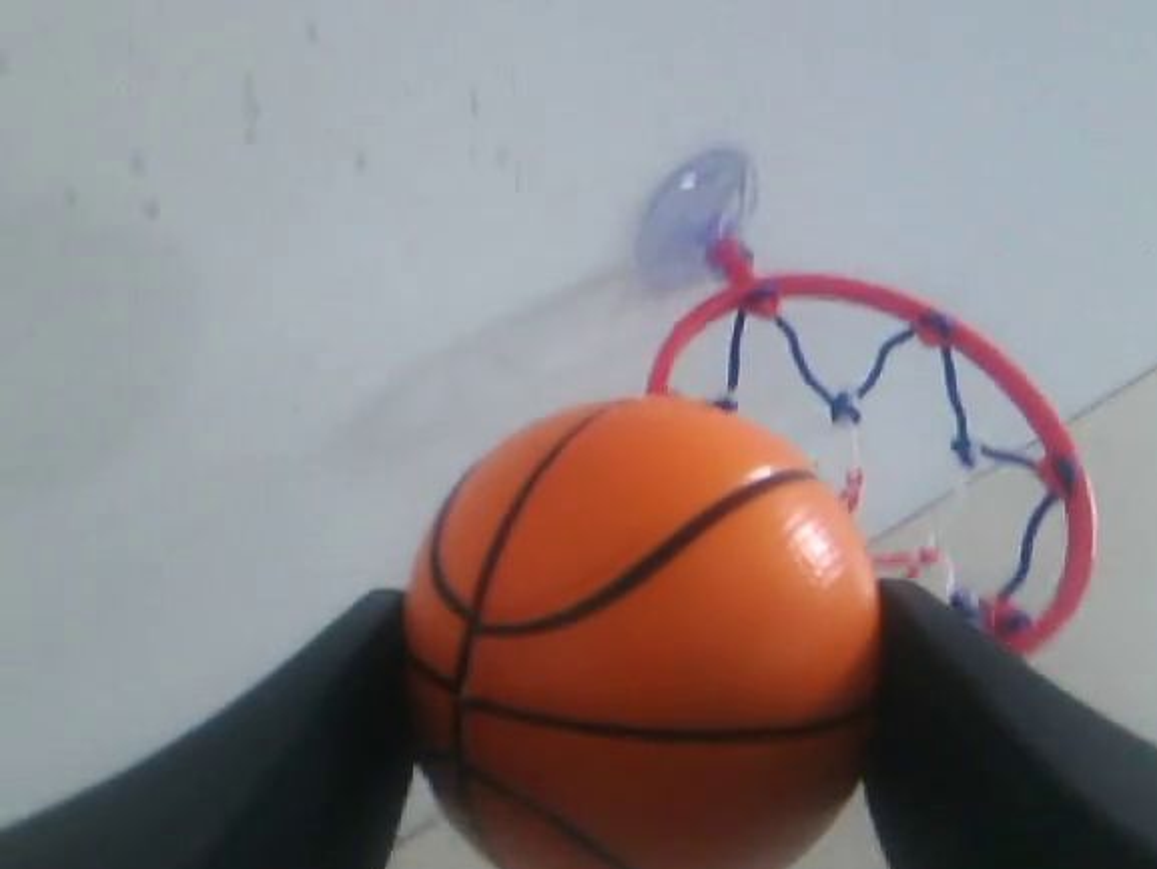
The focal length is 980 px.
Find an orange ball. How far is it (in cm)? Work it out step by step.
Position in the image: (644, 601)
Endpoints: (412, 655), (875, 655)
Apparent span = 875 − 412 = 463 px
Real span ≈ 5.0 cm
Distance = focal length × real span ÷ apparent span = 980 × 5.0 ÷ 463 = 10.6 cm
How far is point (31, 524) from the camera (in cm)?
18.3
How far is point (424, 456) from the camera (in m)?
0.24
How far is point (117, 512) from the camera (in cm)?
19.3
